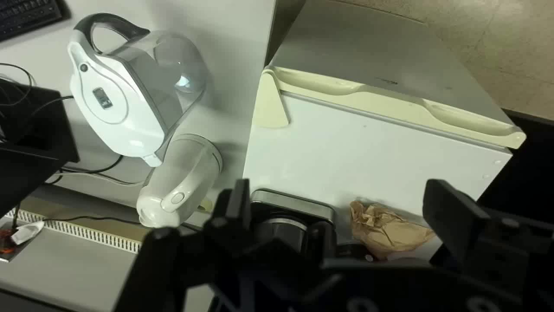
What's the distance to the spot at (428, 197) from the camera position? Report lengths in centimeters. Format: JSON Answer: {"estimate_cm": 15.8}
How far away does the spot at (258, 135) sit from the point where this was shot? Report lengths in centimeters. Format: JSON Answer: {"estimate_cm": 64.8}
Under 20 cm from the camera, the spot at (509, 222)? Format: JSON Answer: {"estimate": true}
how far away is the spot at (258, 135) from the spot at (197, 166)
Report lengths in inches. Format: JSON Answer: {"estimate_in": 7.8}
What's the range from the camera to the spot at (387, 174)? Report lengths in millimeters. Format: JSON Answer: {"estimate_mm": 633}
